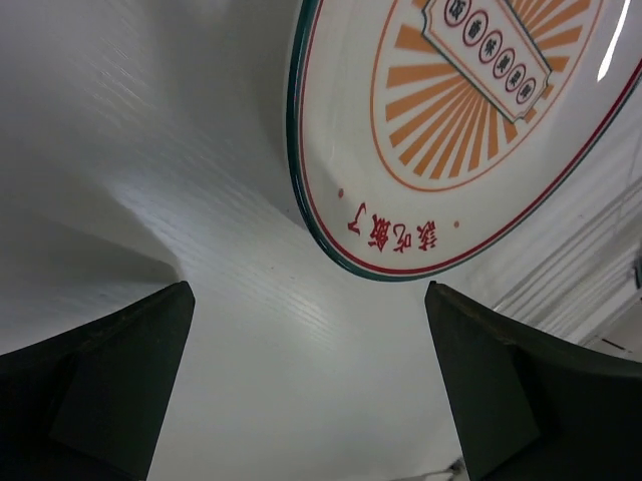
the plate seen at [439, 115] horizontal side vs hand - Right.
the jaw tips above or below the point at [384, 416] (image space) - Above.
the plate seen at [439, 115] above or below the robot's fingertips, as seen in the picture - Above.
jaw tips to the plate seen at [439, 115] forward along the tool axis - 6.4 cm.
